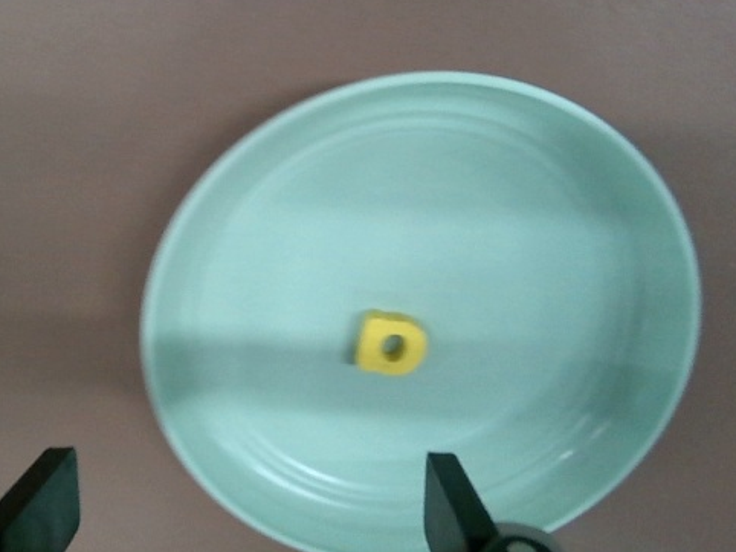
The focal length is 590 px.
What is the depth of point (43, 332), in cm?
24.0
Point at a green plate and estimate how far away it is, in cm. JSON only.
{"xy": [472, 205], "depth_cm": 21.5}
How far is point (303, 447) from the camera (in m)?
0.250
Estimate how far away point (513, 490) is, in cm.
24.8
